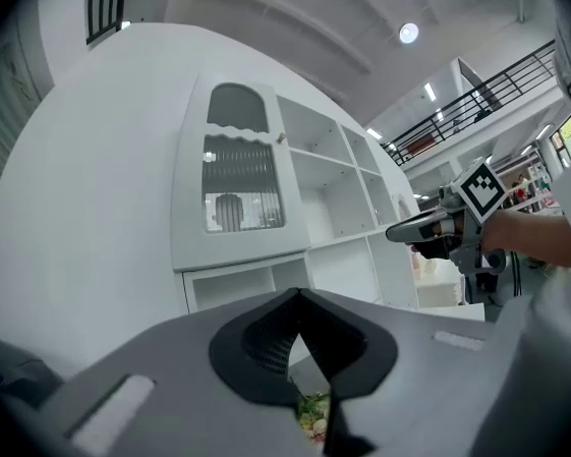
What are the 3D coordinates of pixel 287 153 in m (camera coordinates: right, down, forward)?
(0.004, -0.208, 0.394)

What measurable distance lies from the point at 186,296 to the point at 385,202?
84.2 centimetres

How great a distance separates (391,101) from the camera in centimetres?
235.8

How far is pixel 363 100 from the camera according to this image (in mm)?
2750

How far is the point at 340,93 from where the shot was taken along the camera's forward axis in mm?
2783

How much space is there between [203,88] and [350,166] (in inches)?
22.69

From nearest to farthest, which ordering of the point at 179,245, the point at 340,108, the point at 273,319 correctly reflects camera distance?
1. the point at 273,319
2. the point at 179,245
3. the point at 340,108

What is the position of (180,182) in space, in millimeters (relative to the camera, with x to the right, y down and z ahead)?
(-198, -84, 253)

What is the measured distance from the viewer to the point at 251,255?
0.292 m

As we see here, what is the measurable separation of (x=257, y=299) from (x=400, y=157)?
401.4 centimetres

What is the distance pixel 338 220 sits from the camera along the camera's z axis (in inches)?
26.30

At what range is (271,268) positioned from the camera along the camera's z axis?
516 mm

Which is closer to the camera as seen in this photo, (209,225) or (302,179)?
(209,225)

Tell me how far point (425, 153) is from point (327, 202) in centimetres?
297.8

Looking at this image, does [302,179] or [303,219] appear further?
[302,179]

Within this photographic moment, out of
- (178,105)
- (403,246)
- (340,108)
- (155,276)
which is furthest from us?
(340,108)

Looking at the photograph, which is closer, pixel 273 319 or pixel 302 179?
pixel 273 319

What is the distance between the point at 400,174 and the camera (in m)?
1.573

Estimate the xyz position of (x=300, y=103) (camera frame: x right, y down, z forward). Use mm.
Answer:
(56, -507, 509)

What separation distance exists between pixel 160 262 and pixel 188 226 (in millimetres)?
243

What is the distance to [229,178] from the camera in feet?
1.015

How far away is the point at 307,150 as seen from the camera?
751mm

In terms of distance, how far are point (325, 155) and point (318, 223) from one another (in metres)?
0.344
